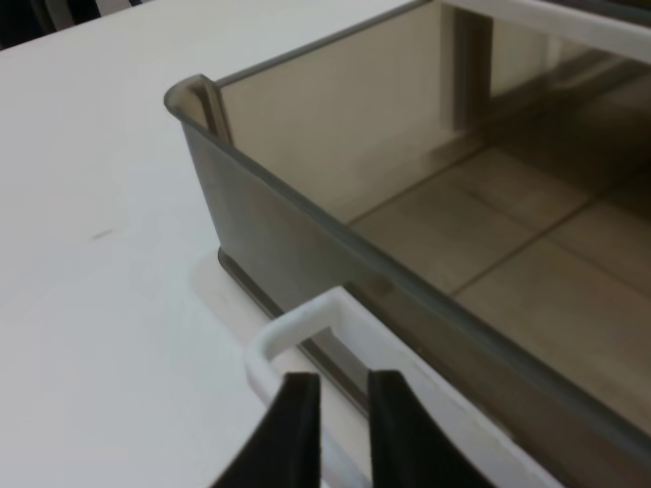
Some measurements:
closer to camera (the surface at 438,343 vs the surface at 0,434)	surface at 438,343
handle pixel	305,325
